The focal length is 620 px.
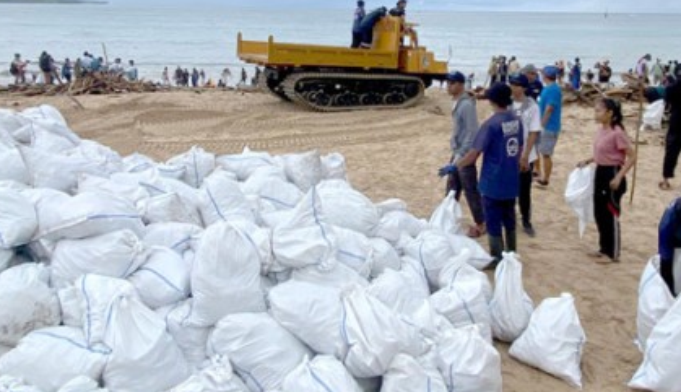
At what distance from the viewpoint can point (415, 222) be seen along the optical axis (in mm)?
4537

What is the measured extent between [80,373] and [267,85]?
1016 cm

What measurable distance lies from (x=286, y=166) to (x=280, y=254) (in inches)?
80.5

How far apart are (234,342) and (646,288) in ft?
7.32

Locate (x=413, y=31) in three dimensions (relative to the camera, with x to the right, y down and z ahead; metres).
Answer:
(1.53, -3.39, 12.51)

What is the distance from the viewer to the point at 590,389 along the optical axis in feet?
10.5

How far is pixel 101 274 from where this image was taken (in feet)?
10.4

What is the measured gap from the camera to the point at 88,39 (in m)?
47.9

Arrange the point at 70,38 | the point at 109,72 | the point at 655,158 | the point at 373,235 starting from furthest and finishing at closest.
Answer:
1. the point at 70,38
2. the point at 109,72
3. the point at 655,158
4. the point at 373,235

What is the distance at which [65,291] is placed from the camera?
3.01m

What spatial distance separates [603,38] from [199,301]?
6594cm

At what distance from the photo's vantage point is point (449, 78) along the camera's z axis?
5.39m

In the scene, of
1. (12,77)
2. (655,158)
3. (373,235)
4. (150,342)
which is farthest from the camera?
(12,77)

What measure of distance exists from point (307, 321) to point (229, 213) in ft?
4.41

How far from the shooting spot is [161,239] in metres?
3.60

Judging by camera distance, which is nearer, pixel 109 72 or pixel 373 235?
pixel 373 235

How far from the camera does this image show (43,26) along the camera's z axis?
2537 inches

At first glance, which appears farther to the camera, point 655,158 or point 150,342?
point 655,158

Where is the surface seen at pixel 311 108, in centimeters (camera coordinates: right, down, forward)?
(-54, -175, 1226)

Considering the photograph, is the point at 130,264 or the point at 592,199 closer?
the point at 130,264

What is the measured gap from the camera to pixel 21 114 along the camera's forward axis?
18.2 ft

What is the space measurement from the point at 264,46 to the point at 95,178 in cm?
814

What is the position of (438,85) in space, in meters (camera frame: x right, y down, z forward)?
(2.97, -3.34, 18.32)
